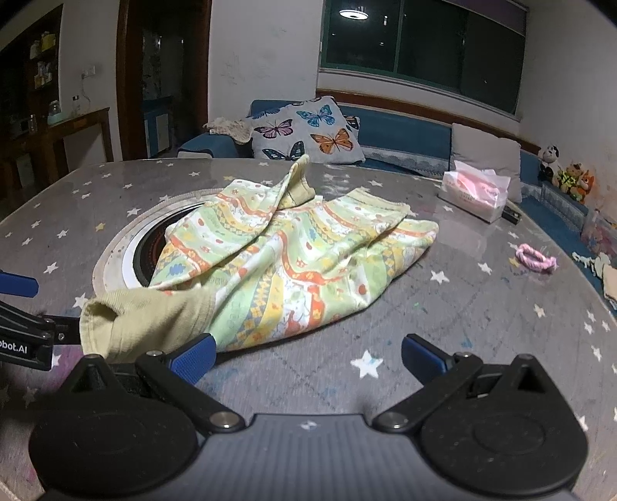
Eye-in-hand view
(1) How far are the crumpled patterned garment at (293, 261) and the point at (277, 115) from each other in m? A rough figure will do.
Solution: 1.6 m
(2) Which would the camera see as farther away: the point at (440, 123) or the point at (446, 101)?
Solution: the point at (446, 101)
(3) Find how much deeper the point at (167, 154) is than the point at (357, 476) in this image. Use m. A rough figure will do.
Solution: 3.0 m
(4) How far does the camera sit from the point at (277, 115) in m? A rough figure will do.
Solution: 1.5 m
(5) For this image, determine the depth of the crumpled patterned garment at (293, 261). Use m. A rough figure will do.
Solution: 0.3 m
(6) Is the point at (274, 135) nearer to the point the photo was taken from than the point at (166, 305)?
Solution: no
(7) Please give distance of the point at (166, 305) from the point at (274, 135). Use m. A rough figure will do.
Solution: 1.5 m
